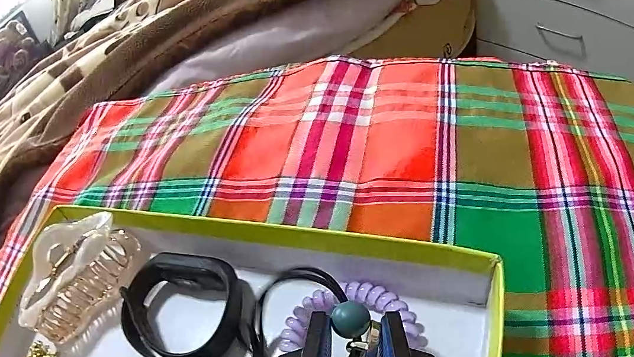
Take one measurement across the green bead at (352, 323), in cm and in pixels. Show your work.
Real size ≈ 1.3 cm
Edges: (347, 301), (355, 337)
Size in pixels = √((355 − 347)² + (337 − 301)²) = 37 px
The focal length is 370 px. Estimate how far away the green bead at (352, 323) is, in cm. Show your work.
Depth = focal length × real size ÷ size in pixels = 370 × 1.3 ÷ 37 = 13.0 cm
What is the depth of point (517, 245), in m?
0.152
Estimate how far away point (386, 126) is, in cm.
20.5
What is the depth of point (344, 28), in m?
0.505
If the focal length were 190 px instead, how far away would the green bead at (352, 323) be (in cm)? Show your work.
Depth = focal length × real size ÷ size in pixels = 190 × 1.3 ÷ 37 = 6.7 cm
